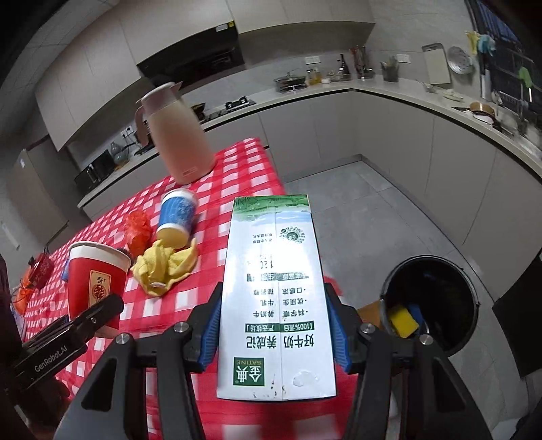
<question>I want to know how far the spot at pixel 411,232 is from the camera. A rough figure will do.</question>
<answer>About 1.20 m from the camera.</answer>
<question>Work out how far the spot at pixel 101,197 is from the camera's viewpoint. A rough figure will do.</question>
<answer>The spot at pixel 101,197 sits about 1.54 m away.</answer>
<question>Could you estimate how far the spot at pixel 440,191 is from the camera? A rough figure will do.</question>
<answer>The spot at pixel 440,191 sits about 0.98 m away.</answer>
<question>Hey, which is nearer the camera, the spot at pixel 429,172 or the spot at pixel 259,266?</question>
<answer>That would be the spot at pixel 259,266.</answer>
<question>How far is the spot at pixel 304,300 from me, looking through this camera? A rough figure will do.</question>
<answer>The camera is 0.09 m from the spot at pixel 304,300.</answer>
